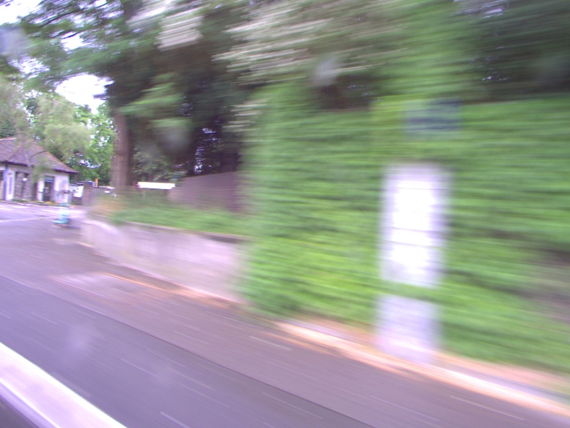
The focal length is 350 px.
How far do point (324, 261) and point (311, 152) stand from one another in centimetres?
138

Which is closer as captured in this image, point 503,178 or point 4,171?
point 503,178

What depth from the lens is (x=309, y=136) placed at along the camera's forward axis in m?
4.68

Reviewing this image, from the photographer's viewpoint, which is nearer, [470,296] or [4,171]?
[470,296]

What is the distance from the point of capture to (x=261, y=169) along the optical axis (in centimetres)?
480

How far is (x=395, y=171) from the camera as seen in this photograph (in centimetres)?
409

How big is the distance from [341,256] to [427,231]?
3.53 ft

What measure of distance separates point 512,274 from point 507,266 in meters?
0.10

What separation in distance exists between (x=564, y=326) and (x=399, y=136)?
2367 mm

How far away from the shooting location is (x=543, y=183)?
3.48 m

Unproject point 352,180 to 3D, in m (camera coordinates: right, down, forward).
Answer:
(0.85, -0.41, 4.43)

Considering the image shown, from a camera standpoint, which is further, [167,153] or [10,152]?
[10,152]

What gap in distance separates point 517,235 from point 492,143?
3.15 feet

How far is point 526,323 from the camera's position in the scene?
3.56m

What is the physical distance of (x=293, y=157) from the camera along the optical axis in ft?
15.4

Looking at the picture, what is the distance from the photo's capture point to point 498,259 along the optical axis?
361 cm

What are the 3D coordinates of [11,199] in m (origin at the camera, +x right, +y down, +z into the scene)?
(-23.57, -1.16, 29.87)

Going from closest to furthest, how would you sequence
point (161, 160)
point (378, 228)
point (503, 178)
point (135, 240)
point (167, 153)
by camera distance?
point (503, 178) < point (378, 228) < point (135, 240) < point (167, 153) < point (161, 160)

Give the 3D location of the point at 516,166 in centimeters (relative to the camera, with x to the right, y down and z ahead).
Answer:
(235, -47, 363)

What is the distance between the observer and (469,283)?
3761mm

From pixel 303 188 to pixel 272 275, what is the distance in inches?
47.0

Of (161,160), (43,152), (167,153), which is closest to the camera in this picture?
(167,153)

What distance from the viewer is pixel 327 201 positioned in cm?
456
